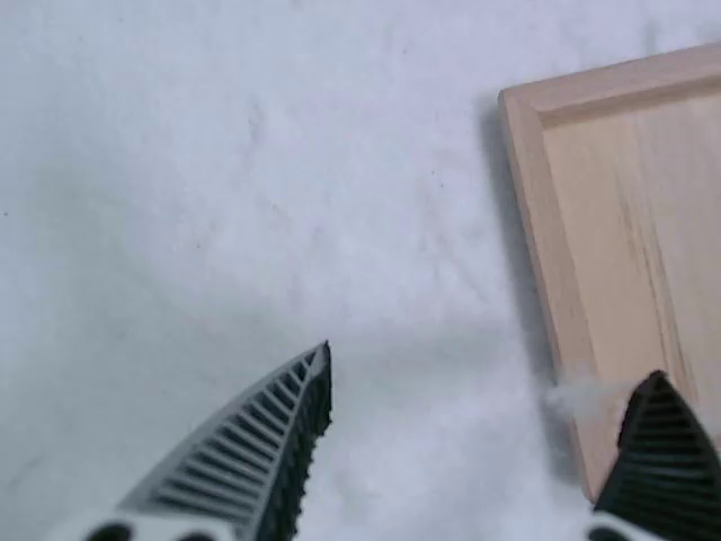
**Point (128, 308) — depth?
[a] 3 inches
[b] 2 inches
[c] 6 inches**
c

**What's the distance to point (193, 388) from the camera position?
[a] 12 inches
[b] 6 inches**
b

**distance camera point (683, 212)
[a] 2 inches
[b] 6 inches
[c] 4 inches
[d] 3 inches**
b

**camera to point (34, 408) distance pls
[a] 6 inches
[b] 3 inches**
a

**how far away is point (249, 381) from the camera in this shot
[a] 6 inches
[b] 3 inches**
a

